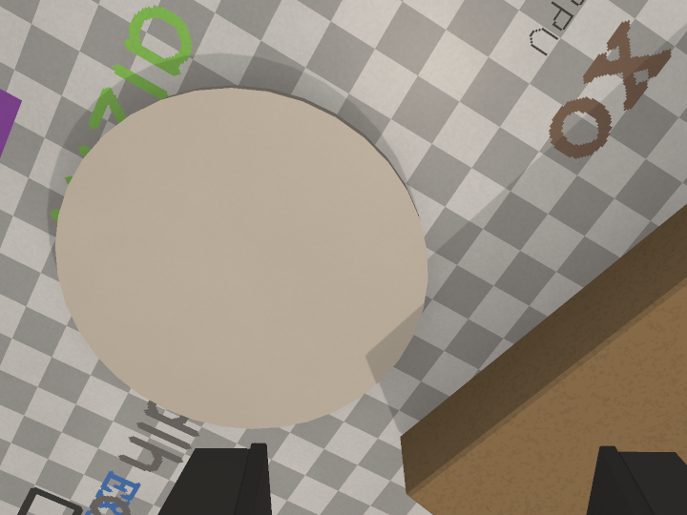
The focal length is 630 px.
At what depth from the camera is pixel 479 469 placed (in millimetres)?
143

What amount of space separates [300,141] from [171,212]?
1.29 inches

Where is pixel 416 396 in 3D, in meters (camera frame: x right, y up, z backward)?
(0.019, -0.035, -0.162)

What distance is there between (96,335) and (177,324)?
0.020 metres

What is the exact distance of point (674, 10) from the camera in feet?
0.412

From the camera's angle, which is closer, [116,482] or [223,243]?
[223,243]

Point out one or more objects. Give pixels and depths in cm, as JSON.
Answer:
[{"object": "coaster", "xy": [241, 257], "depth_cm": 14.3}]

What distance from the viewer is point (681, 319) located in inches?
5.03

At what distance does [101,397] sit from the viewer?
6.45 inches

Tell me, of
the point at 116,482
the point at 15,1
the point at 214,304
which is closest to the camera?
the point at 15,1

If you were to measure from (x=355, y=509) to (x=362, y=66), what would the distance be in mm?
119

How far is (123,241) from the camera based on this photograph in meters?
0.142

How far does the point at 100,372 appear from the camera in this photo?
0.161 meters

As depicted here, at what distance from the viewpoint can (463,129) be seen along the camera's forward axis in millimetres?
135

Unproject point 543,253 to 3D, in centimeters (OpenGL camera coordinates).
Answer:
(4.6, 0.1, -14.6)

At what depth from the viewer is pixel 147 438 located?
0.553ft

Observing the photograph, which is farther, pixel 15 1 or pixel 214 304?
pixel 214 304

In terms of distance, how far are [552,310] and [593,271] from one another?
0.013 metres
